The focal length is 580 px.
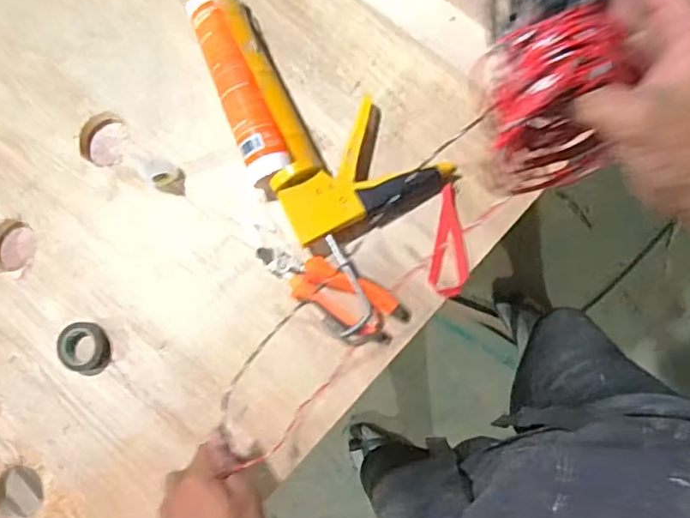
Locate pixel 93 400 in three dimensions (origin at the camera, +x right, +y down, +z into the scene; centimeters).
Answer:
(-27.7, 15.5, 61.2)

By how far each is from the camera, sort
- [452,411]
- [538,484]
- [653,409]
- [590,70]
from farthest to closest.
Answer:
[452,411]
[653,409]
[538,484]
[590,70]

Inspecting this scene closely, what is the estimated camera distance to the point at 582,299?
57.88 inches

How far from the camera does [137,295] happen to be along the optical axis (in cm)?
61.6

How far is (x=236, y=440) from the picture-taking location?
0.579 meters

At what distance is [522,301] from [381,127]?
918 mm

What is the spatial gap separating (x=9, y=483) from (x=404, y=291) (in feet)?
1.615

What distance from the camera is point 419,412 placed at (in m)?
1.475

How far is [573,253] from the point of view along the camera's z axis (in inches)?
57.99

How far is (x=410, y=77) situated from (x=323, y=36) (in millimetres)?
108

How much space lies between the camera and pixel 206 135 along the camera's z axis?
2.074ft

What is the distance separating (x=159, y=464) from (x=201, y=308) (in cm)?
17.2

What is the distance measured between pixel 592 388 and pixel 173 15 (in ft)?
1.982

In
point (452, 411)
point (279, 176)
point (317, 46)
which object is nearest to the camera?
point (279, 176)

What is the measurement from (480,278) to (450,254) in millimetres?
912

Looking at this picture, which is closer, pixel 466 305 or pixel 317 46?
pixel 317 46

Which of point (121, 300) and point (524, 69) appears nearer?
point (524, 69)

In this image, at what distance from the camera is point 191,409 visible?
1.969 feet

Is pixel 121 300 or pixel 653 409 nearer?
pixel 653 409

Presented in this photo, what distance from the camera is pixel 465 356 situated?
1.456m

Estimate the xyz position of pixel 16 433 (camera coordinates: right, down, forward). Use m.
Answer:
(-0.372, 0.197, 0.626)

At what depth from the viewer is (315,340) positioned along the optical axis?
58.7 cm

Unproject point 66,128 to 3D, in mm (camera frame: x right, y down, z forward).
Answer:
(-318, -149, 636)
